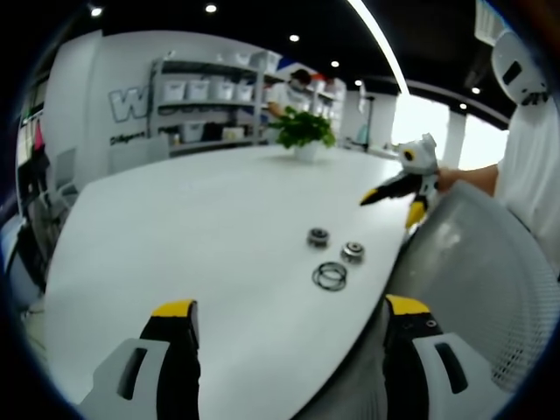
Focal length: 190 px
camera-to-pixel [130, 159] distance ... 838 mm.
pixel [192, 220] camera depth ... 371 mm.
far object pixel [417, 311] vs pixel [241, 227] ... Pixel [241, 227].
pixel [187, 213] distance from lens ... 399 mm.
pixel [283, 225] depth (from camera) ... 386 mm.
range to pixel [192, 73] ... 1792 mm.
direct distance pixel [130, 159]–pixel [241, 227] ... 1080 mm.
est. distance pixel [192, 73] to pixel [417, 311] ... 2985 mm.
